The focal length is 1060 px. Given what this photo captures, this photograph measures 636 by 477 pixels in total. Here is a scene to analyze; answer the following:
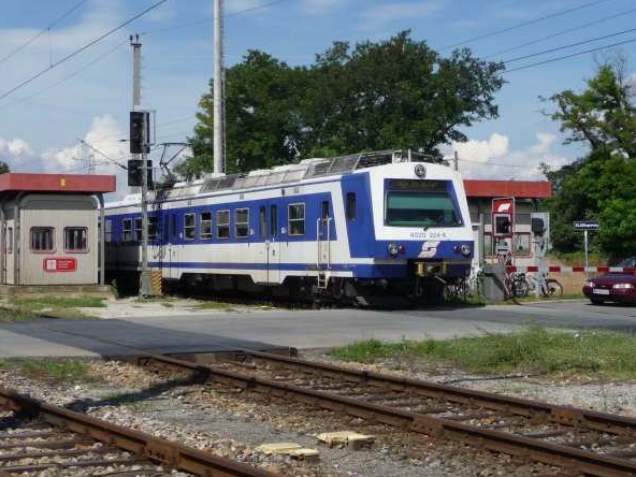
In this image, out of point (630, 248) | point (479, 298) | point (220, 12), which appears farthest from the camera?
point (630, 248)

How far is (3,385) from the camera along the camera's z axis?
13.0 meters

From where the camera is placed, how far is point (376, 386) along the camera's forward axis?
12643 millimetres

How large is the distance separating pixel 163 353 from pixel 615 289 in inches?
601

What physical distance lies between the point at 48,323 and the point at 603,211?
125 feet

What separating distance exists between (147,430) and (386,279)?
1444 centimetres

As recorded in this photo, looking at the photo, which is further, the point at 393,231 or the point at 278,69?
the point at 278,69

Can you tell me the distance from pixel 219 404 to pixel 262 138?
51280 mm

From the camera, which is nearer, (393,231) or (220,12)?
(393,231)

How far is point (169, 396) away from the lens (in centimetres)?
1208

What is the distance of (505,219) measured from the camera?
97.2 feet

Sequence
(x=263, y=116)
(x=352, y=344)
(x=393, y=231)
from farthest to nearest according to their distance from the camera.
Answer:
(x=263, y=116), (x=393, y=231), (x=352, y=344)

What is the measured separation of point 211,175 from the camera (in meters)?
32.0

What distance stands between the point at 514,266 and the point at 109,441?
2095 centimetres

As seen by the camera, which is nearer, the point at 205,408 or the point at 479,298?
the point at 205,408

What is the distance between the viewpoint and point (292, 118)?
6169 cm

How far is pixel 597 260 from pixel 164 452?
46.7 m

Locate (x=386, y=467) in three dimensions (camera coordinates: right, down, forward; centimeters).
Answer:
(54, 180, 832)

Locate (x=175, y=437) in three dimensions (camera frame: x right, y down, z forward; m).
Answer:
(-1.26, 1.76, 9.43)

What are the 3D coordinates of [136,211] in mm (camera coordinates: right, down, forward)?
(-6049, -918, 35502)

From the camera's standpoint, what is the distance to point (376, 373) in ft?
44.6

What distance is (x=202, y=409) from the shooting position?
11247 millimetres

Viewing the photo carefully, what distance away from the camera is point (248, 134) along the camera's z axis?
62916mm
